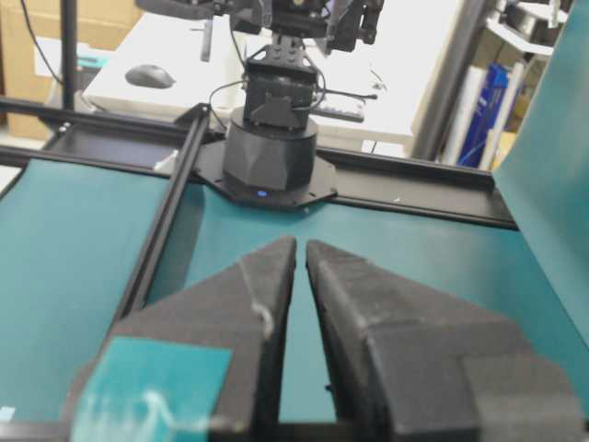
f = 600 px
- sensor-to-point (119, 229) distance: 27.6 in
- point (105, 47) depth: 86.9 in
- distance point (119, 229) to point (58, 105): 17.0 in
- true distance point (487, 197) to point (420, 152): 24.7 in
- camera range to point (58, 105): 40.3 in
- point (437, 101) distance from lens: 58.8 in
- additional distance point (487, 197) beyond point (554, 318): 10.6 in
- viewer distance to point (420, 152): 62.7 in
